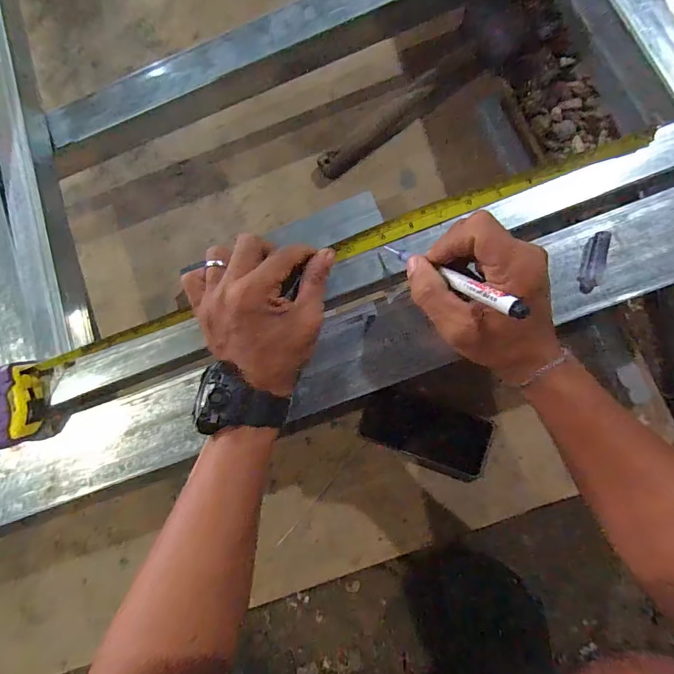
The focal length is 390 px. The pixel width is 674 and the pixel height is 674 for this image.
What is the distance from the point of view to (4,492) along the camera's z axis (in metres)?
0.367

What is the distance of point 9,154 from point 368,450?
0.530 m

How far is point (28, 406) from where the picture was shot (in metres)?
0.342

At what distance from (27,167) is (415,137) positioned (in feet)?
1.523

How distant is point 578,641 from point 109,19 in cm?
111.7

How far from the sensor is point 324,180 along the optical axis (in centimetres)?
55.1

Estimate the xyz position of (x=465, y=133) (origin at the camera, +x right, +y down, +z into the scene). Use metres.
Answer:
(0.176, -0.280, 0.535)

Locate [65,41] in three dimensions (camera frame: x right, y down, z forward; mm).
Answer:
(-423, -459, 578)

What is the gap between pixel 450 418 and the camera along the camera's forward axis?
0.514 meters

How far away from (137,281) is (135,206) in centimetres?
10.8

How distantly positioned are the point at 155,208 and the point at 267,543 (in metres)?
0.492

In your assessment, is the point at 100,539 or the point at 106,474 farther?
the point at 100,539

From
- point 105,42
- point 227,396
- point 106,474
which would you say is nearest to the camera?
point 227,396

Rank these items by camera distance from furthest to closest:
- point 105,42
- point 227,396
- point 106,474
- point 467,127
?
point 105,42 → point 467,127 → point 106,474 → point 227,396

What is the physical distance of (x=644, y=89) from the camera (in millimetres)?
350

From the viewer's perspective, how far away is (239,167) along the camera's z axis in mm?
560

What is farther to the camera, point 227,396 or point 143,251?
point 143,251

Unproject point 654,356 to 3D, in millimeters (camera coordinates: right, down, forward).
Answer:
(409, 24, 524)

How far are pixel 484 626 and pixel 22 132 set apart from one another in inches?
31.00

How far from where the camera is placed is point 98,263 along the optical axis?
553 mm

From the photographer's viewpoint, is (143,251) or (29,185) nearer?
(29,185)

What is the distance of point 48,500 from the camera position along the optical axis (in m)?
0.364

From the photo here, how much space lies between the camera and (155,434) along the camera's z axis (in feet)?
1.186
